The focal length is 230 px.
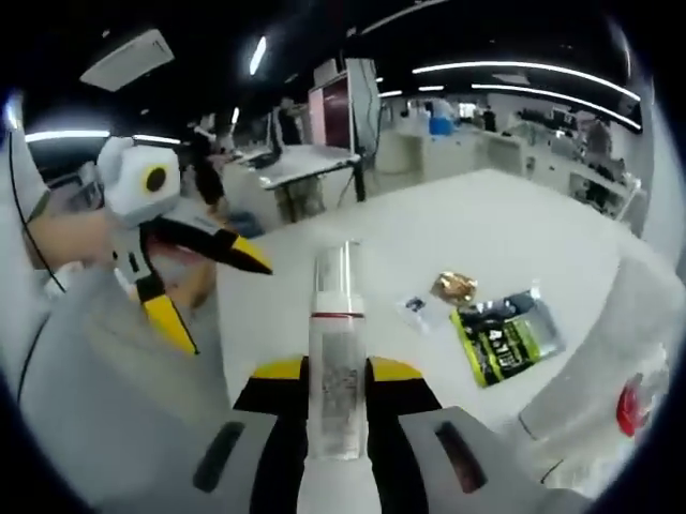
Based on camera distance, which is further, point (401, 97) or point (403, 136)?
point (401, 97)

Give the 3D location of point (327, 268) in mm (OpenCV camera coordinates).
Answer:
(-6, 5, 124)

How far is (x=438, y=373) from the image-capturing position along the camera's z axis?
204 millimetres

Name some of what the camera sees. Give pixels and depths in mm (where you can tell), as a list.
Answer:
- green-and-black sachet (504, 334): 214 mm
- small white packet (413, 308): 289 mm
- desk (450, 241): 409 mm
- clear bottle (337, 364)
- gold packet (455, 286): 306 mm

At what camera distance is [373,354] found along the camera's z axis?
242 mm

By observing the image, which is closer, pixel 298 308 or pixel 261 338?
pixel 261 338

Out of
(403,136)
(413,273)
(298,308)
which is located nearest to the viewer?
(298,308)

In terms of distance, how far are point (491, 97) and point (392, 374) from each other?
207.12 inches

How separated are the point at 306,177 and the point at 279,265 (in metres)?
0.246

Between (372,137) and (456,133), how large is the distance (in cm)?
265.9

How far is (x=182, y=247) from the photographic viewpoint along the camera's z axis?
20.2 cm

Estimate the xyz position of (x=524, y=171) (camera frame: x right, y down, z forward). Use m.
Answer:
(1.472, -0.690, 1.249)

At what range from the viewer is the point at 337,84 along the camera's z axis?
0.496 metres

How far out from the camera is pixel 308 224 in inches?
22.71

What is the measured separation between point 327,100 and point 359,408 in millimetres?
743

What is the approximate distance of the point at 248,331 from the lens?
29.8 cm

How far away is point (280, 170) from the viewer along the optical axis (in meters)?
0.615

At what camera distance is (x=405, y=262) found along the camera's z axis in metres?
0.376
